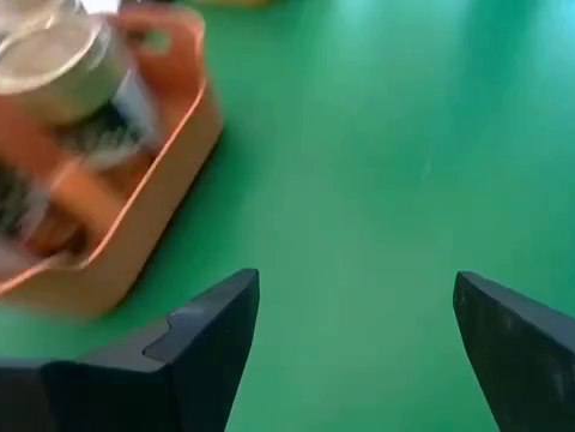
Q: Would the tan-lidded jar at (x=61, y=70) turn out narrow enough for fingers spreading to 2.8 centimeters?
A: No
Q: Which way should someone move the orange bin at (x=80, y=287) so it appears centred left-to-right in the photo, with the camera unchanged?
A: Right
Q: Does the tan-lidded jar need to be pushed right or left to be horizontally centred in the photo?
A: Right
Q: Given the tan-lidded jar, is the orange bin at (x=80, y=287) down or up from it in the picture?
A: Down
